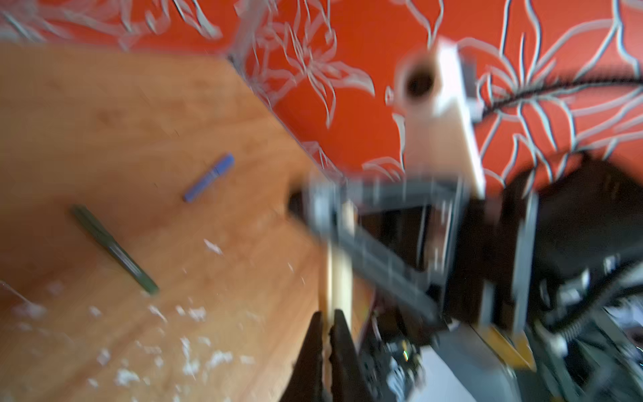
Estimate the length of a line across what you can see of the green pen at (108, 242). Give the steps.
Actual size ≈ 14.0 cm
Edge pixels: (74, 205), (155, 292)
Size in pixels = √((155 − 74)² + (292 − 205)²) = 119 px
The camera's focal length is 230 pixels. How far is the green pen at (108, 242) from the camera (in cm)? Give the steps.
Depth = focal length × actual size ÷ size in pixels = 230 × 14.0 ÷ 119 = 27.1 cm
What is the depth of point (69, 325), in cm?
22.8
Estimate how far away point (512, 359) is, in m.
0.724
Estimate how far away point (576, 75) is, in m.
0.439
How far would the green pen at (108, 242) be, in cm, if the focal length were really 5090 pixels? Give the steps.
Depth = focal length × actual size ÷ size in pixels = 5090 × 14.0 ÷ 119 = 598.8 cm
